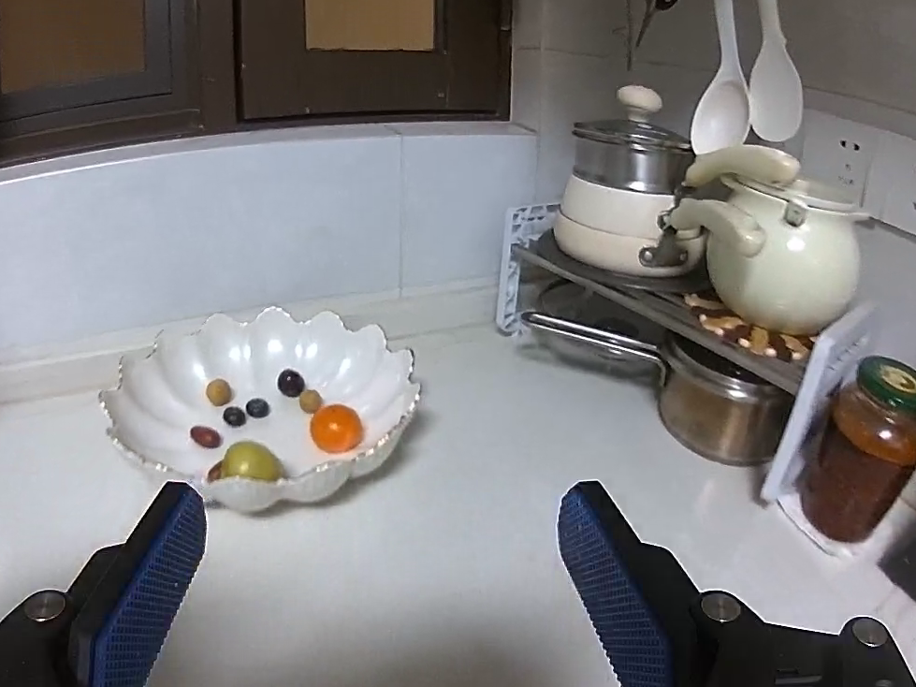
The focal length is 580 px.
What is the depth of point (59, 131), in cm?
60.0
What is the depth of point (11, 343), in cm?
55.7
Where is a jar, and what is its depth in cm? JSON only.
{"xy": [869, 444], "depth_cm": 32.1}
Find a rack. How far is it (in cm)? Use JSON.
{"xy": [654, 301], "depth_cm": 50.5}
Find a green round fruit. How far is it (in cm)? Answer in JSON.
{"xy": [249, 462], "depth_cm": 40.8}
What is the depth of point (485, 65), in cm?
69.1
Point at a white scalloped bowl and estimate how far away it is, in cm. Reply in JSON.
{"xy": [374, 355], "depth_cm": 56.8}
